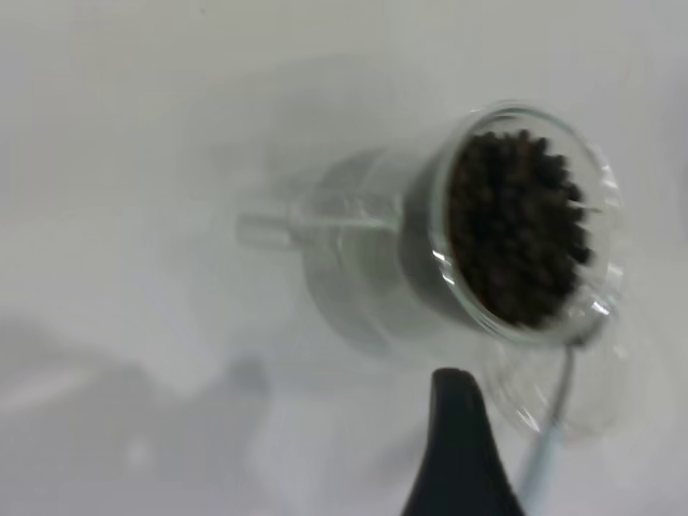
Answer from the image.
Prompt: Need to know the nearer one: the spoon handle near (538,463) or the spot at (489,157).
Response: The spot at (489,157).

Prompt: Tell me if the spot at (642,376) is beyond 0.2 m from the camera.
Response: Yes.

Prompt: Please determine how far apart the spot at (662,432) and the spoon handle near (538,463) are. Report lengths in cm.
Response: 9.3 cm.

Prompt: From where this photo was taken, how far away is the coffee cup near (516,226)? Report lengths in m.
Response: 0.238 m.

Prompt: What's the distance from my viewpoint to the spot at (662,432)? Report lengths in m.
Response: 0.372 m.

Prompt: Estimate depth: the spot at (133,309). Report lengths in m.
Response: 0.247 m.

